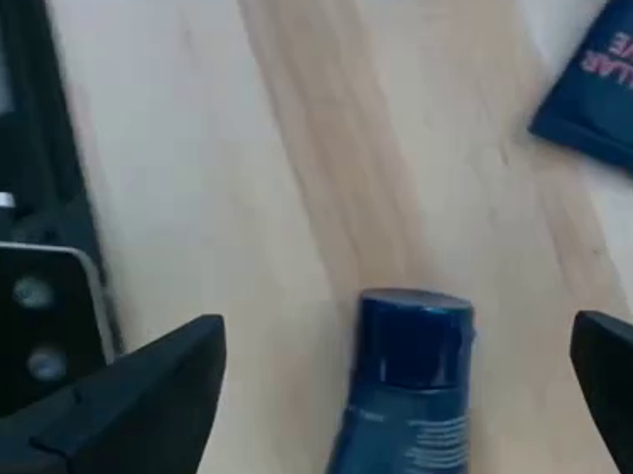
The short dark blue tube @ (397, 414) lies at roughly 5 inches from the camera.
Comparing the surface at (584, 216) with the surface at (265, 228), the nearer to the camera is the surface at (584, 216).
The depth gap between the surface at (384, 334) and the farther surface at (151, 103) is 2 inches.
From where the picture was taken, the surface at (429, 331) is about 5 inches away.
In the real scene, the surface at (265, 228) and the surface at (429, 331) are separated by 2 inches, point to point.
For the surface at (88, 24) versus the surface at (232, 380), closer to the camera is the surface at (232, 380).
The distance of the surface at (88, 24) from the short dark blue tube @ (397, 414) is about 6 inches.
